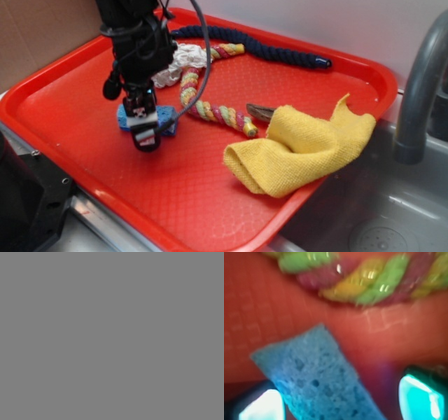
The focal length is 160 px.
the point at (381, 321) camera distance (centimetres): 7
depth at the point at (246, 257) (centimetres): 7
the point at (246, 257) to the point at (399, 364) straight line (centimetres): 9
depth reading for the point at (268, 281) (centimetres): 7
